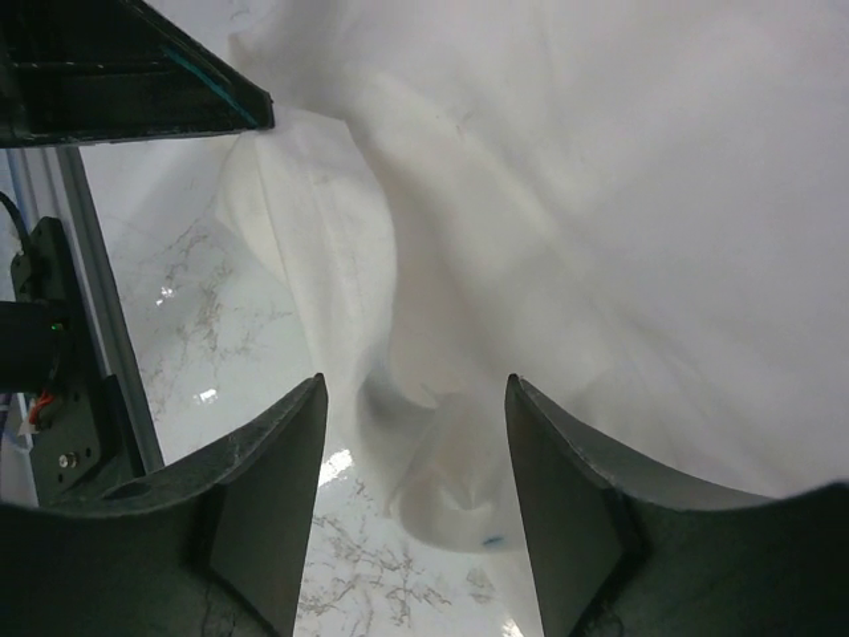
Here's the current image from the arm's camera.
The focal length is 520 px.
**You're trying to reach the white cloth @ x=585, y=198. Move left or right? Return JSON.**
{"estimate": "right"}

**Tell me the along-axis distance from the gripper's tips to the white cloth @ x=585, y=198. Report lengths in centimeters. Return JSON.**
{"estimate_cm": 7.1}

